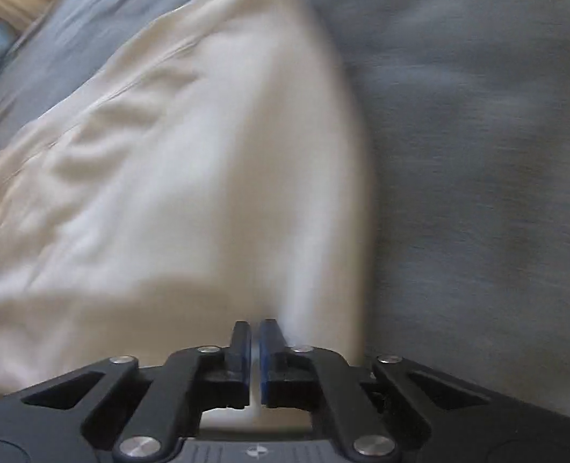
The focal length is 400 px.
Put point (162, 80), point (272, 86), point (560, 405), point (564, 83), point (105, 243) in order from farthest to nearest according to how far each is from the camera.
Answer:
point (162, 80)
point (105, 243)
point (272, 86)
point (564, 83)
point (560, 405)

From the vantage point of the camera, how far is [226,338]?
0.172m

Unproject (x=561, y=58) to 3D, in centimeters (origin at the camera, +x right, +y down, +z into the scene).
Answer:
(13.0, -8.0, 14.1)

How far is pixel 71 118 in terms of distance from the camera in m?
0.347

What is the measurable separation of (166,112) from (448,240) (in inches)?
7.89

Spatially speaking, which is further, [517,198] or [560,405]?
[517,198]

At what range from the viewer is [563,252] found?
0.400 ft

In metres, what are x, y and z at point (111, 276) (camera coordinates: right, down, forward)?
(-0.101, 0.026, 0.219)

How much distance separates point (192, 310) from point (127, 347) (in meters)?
0.053

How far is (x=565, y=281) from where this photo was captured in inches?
4.66

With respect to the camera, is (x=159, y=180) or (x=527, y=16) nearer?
(x=527, y=16)

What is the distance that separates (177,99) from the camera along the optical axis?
25.7 centimetres

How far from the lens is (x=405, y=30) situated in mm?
197

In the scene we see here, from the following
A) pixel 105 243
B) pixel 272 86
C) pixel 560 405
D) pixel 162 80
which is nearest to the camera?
pixel 560 405

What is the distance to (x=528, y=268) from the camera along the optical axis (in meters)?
0.128

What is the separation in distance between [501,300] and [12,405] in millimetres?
149

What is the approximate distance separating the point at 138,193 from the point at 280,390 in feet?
0.592

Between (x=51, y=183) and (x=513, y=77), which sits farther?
(x=51, y=183)

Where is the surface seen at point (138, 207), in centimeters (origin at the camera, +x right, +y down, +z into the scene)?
(-8.7, -1.5, 23.1)

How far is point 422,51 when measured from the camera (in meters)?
0.186

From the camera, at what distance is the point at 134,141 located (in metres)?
0.269

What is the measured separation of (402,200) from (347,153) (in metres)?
0.032

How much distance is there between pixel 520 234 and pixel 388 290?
5.7 centimetres
